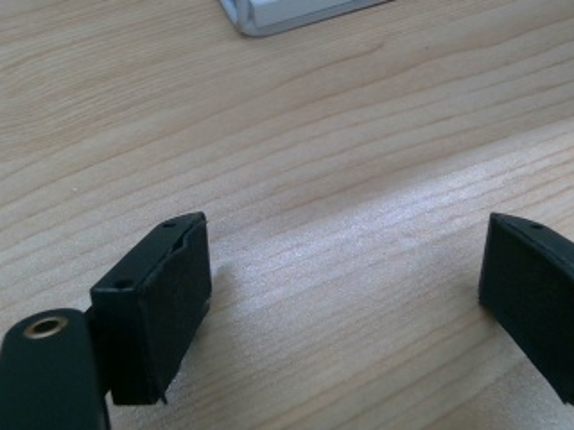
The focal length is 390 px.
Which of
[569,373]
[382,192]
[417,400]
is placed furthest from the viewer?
[382,192]

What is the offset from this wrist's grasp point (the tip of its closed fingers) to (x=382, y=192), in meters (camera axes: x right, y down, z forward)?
(0.014, -0.014, 0.007)

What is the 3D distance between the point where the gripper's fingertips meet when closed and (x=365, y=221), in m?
0.010

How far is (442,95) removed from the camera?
13.8 centimetres

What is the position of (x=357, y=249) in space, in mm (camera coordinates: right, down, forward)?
(20, 10, 111)

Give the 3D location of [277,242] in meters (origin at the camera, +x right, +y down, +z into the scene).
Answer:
(-0.003, 0.008, 0.113)

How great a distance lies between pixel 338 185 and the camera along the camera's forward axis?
0.121m

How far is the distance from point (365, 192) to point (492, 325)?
0.167 ft

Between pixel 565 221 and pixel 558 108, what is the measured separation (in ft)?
0.155

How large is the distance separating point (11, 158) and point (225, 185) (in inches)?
2.88

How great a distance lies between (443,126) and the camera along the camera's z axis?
13.1 centimetres

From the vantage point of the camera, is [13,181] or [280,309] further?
[13,181]

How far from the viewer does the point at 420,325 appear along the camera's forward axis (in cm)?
9.9

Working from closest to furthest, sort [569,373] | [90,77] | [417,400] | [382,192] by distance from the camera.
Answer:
[569,373] < [417,400] < [382,192] < [90,77]

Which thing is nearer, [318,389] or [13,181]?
[318,389]

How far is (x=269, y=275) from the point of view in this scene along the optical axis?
0.108m

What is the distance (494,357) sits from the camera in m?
0.094

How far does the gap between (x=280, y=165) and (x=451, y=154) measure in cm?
5.6

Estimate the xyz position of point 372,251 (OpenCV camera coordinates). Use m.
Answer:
(0.024, 0.011, 0.110)

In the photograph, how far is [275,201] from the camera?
120mm

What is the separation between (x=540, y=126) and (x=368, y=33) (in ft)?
0.245

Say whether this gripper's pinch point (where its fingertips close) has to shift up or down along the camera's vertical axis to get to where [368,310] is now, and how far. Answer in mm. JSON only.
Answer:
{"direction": "down", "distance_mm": 18}

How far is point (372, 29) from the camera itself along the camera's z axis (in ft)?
0.517

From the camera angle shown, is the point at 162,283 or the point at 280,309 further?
the point at 280,309

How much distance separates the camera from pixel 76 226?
0.390ft

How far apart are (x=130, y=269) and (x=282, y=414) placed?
2.02 inches

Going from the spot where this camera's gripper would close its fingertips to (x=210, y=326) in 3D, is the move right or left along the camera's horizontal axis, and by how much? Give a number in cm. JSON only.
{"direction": "left", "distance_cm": 3.5}
